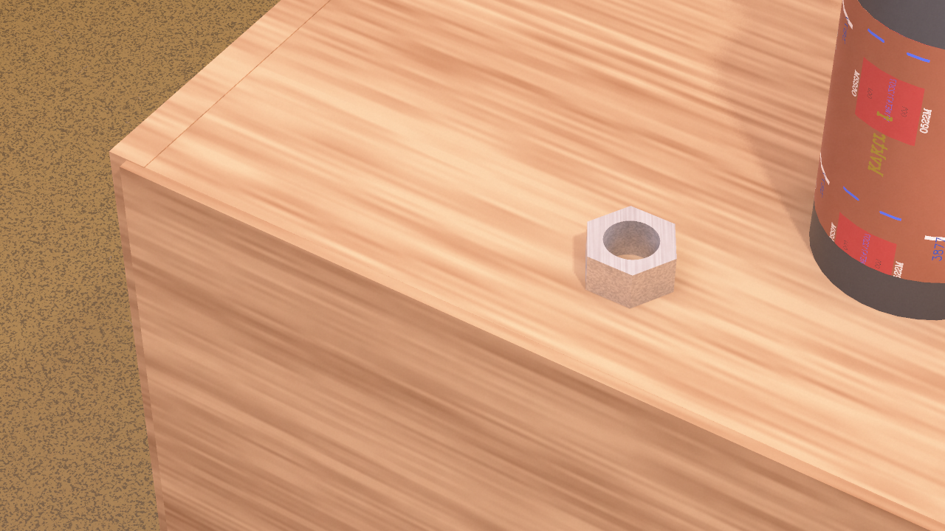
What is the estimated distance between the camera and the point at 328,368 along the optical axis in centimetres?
72.2

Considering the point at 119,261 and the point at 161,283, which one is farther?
the point at 119,261

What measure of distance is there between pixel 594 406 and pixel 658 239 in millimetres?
54

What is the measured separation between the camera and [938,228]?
64.7 centimetres

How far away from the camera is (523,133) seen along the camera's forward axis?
0.731 metres

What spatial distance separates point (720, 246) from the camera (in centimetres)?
69.4

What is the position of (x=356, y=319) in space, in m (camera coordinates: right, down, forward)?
(-0.035, 0.016, 0.698)

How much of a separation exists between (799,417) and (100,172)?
0.924 meters

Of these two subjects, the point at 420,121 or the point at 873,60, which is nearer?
the point at 873,60

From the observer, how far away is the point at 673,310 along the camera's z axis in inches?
26.54

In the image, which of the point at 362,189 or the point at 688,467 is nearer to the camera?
the point at 688,467

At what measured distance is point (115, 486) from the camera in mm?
1309

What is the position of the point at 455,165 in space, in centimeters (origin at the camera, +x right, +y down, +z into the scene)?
(-0.5, -3.1, 72.0)

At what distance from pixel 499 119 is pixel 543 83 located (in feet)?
0.074

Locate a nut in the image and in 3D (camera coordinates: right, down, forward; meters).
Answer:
(633,240), at (0.047, -0.007, 0.687)

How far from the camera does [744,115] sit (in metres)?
0.738

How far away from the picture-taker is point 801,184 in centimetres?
71.4

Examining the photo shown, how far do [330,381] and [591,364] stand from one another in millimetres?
103
